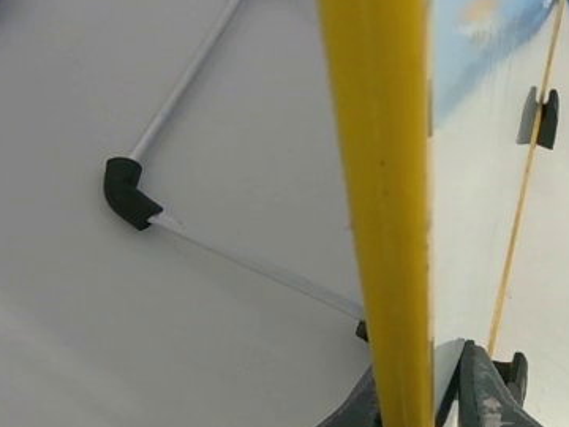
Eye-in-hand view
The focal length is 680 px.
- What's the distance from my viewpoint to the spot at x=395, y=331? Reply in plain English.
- 76 mm from the camera.
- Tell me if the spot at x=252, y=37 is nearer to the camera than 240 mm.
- nope
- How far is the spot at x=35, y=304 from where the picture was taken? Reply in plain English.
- 221 mm, roughly.
